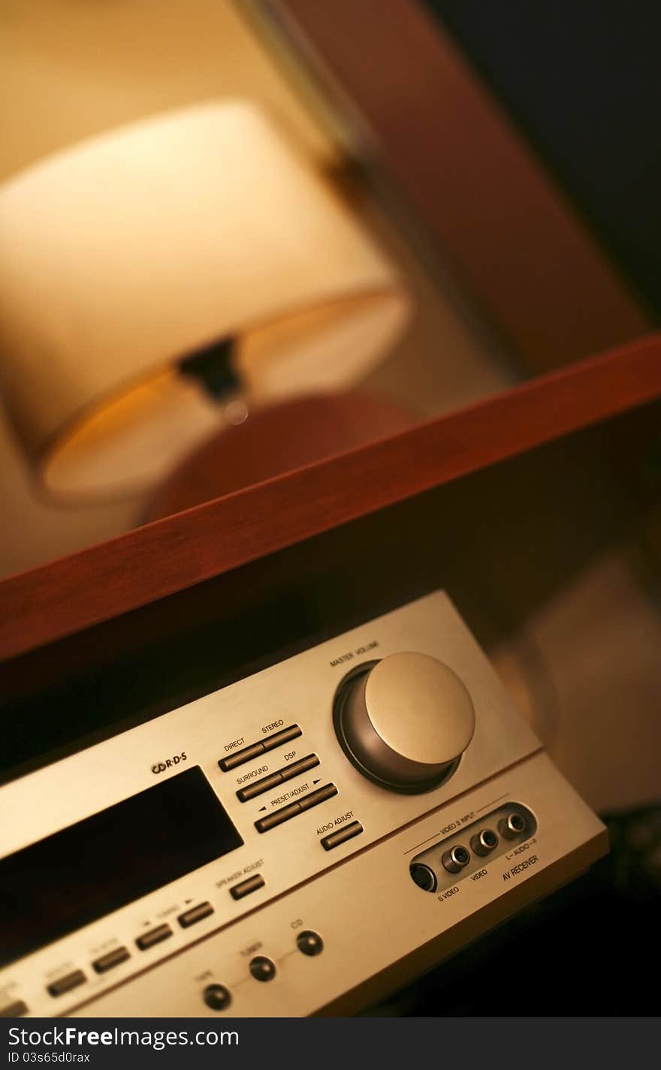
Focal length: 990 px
[request] Find the real distance, not the image one, between the preset adjust button @ (295,808) and the volume knob silver dial @ (404,721).
[reply] 60 millimeters.
[request] How long is the preset adjust button @ (295,808), measured along its longest visible side?
[reply] 38 millimeters.
[request] Wider than 30 millimeters? I mean the volume knob silver dial.
[reply] Yes.
